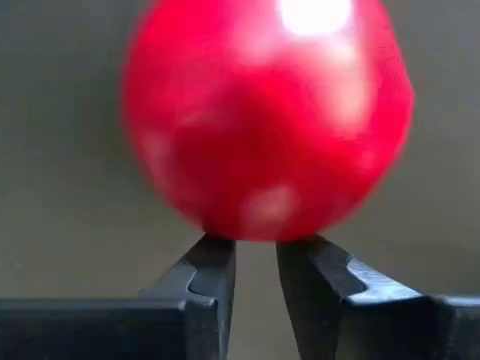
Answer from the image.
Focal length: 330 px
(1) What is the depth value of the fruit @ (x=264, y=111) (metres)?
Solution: About 0.068 m.
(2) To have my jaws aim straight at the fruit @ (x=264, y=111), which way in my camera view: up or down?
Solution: Up.
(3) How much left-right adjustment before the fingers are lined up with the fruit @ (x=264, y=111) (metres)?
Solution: Left: 0.004 m.
